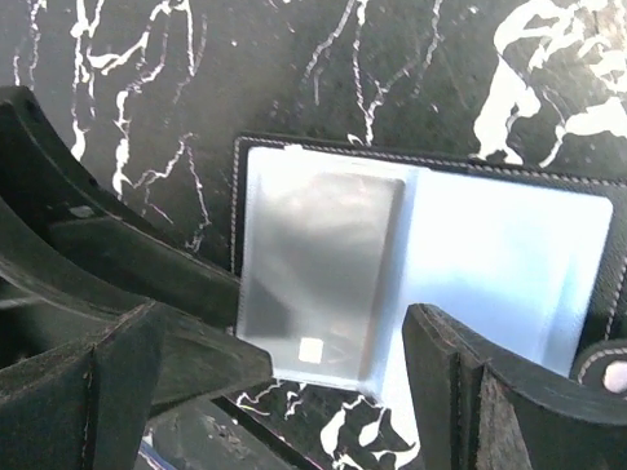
Less than 0.38 m from the camera: is that where the point at (x=189, y=164) is? Write 1 for yes and 0 for no.
1
Estimate how far from the lens the point at (x=16, y=36) is.
0.283 m
Please tell me the depth of the point at (x=603, y=244) as seen from the camera.
0.161 m
Which is at a greater distance from the camera, the point at (x=74, y=21) or the point at (x=594, y=163)?
the point at (x=74, y=21)
Tell me how far it is between the point at (x=329, y=447) and the point at (x=189, y=164).
0.149 m
Estimate how far from the lens the point at (x=329, y=447) is.
0.236 m
The point at (x=135, y=76) to the point at (x=603, y=244), how far?
0.214 m
